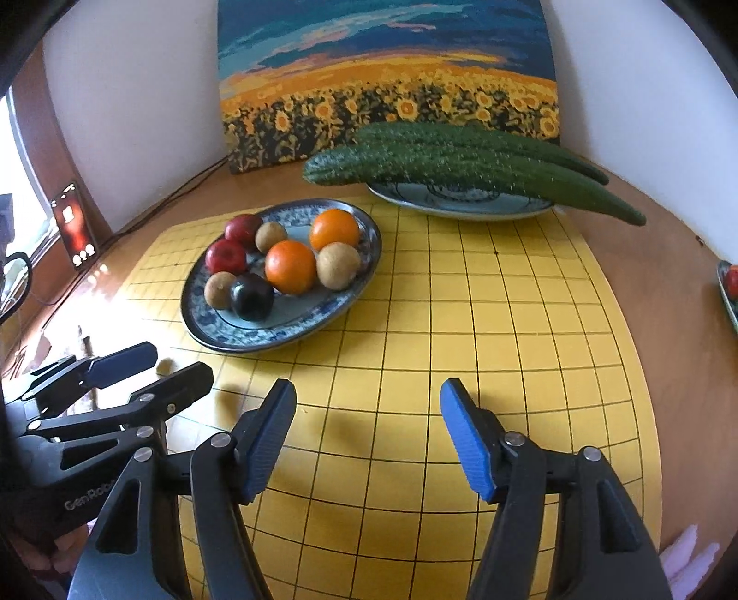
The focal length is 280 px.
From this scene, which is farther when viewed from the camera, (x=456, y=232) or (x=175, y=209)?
(x=175, y=209)

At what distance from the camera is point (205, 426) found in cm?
12.7

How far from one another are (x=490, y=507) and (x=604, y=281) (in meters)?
0.169

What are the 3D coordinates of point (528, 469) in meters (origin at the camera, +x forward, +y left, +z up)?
(0.057, -0.042, -0.042)

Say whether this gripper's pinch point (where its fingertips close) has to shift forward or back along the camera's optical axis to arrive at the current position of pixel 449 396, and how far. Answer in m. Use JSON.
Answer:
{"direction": "back", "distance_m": 0.025}

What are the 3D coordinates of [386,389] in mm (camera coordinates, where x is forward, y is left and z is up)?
(132, -8, -38)

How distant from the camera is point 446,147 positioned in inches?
6.81

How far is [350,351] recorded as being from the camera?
0.148m

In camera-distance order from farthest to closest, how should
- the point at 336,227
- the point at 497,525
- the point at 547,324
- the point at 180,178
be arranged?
1. the point at 180,178
2. the point at 336,227
3. the point at 547,324
4. the point at 497,525

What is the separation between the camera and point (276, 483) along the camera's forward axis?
10.7cm

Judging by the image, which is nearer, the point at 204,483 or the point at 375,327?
the point at 204,483

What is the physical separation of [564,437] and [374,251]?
148 millimetres

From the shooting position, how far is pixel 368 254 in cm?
17.9

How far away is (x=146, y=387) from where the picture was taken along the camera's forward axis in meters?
0.097

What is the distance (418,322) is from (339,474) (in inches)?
3.49

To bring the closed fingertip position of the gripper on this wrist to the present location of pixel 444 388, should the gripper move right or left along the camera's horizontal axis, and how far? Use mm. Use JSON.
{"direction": "right", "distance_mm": 30}

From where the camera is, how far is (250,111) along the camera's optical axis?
0.314 metres

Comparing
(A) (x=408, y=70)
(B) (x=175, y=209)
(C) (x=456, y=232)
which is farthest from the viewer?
(B) (x=175, y=209)

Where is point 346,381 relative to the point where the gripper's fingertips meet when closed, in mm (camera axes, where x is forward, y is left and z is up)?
(8, 13, 1)

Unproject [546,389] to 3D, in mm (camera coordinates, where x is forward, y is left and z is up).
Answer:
(117, -88, -39)

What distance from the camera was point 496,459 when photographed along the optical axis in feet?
0.213

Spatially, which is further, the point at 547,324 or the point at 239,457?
the point at 547,324

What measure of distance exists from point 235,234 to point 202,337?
0.271 ft

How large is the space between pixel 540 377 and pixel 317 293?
136 mm

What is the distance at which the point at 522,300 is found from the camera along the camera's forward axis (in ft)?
0.502

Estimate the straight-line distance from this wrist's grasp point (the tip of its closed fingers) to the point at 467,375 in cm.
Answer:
4.7

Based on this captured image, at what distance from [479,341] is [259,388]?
0.390 ft
